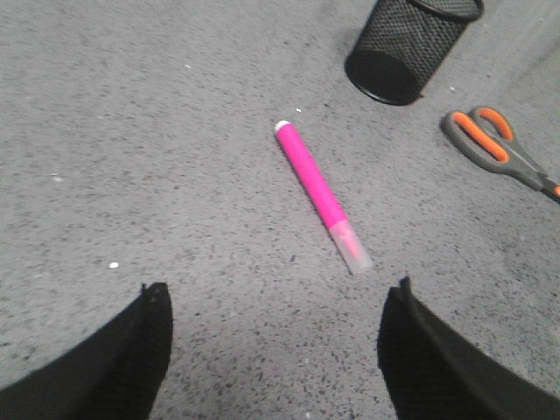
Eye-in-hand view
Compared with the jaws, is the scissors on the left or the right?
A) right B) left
A) right
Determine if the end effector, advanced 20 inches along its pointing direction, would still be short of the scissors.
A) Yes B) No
B) No
